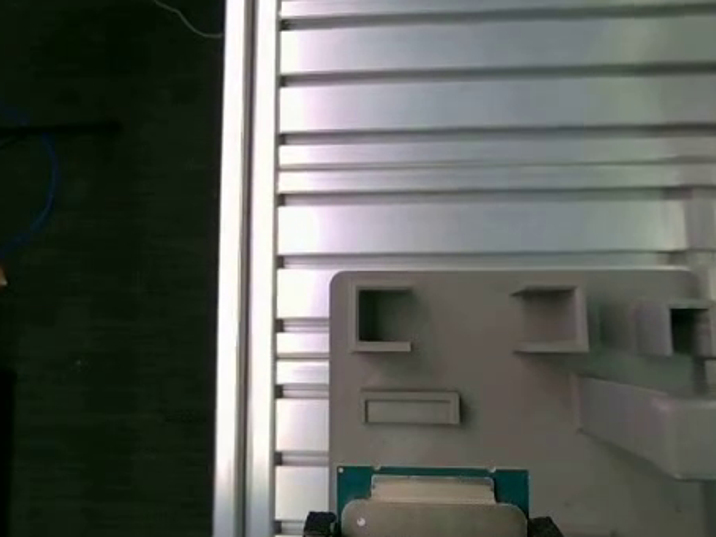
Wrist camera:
**How far are the surface at (137, 158) and the grey plastic fixture located at (521, 375) from each other (cm)? Number only.**
109.0

**I'd like the distance from the camera to the grey plastic fixture located at (521, 375). Give it in cm. Number only.**
37.0

**Which is nearer in depth, the surface at (74, 429) or the surface at (284, 474)?**
surface at (284, 474)

